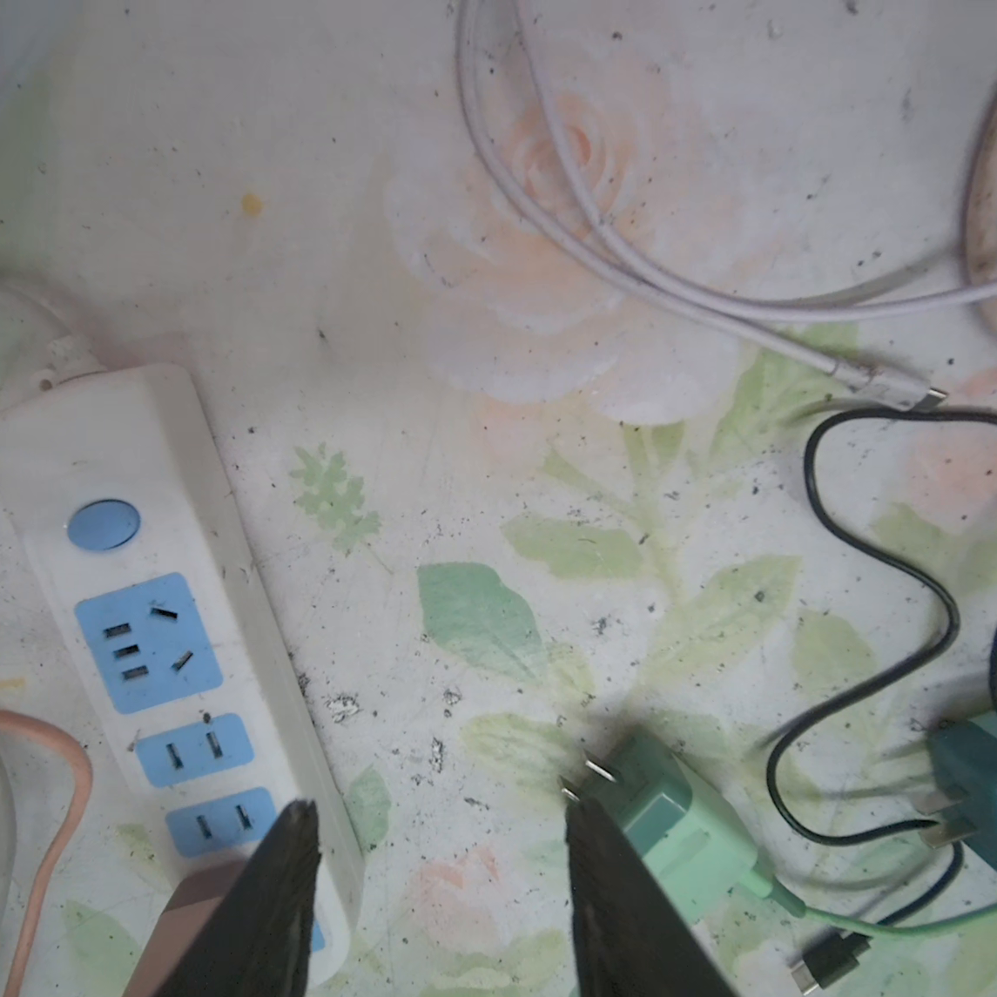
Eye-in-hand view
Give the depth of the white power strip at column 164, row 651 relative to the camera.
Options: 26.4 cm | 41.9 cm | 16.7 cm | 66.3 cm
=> 16.7 cm
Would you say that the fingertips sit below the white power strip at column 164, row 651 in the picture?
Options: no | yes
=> yes
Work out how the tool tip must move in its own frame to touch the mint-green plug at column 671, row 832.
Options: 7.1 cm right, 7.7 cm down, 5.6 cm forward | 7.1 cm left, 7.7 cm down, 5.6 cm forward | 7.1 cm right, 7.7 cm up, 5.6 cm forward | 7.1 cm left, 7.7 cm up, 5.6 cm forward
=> 7.1 cm right, 7.7 cm down, 5.6 cm forward
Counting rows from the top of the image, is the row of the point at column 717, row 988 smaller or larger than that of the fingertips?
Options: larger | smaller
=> larger
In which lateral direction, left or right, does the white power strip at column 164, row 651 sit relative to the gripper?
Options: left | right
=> left
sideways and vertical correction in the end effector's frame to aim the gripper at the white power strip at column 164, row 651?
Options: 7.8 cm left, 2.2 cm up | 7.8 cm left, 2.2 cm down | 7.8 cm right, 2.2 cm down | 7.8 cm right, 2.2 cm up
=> 7.8 cm left, 2.2 cm down
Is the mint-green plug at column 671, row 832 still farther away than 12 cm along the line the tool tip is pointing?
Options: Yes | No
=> No
